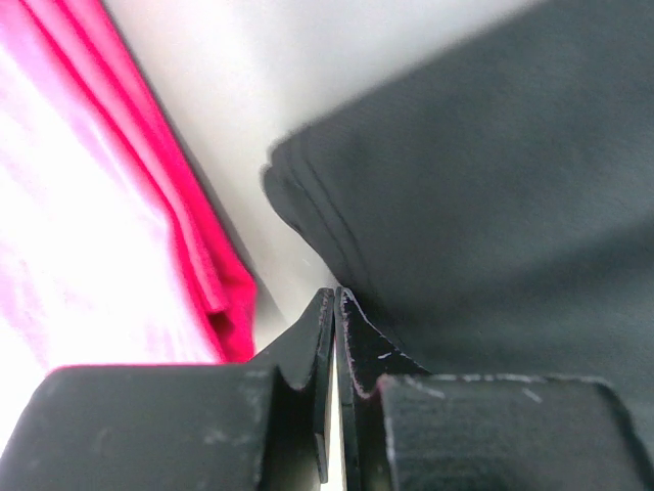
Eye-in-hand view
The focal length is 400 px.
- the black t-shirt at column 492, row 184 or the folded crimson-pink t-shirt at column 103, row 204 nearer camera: The black t-shirt.
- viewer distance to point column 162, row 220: 148 millimetres.
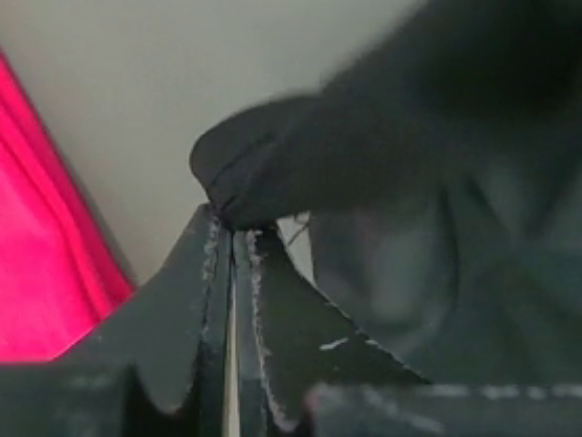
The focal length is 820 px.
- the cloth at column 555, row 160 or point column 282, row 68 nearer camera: The cloth at column 555, row 160.
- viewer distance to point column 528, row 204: 238 millimetres.
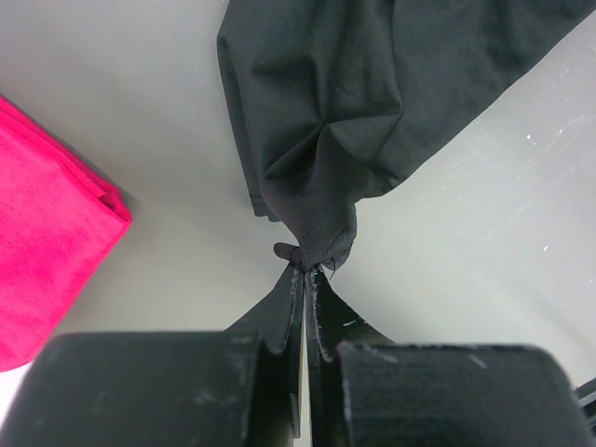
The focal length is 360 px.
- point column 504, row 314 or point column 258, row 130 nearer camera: Point column 258, row 130.
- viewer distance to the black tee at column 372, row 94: 248 millimetres.
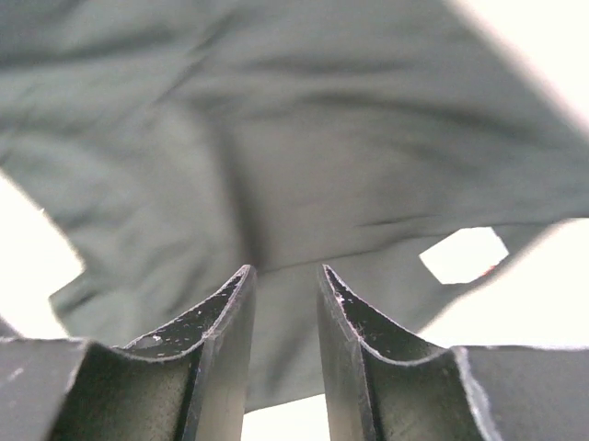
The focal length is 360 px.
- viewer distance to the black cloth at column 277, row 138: 229 millimetres.
